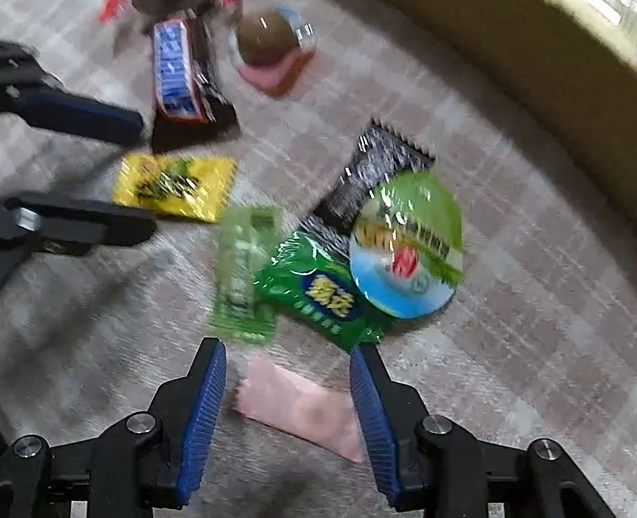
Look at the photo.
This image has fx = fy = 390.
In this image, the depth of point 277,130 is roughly 153 mm.
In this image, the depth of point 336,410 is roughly 127 mm.
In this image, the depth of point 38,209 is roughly 93 mm.
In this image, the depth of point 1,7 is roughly 221 mm.
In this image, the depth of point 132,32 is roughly 178 mm.
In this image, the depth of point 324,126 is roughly 151 mm.
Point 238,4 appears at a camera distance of 171 mm.
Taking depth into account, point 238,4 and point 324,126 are 96 mm apart.
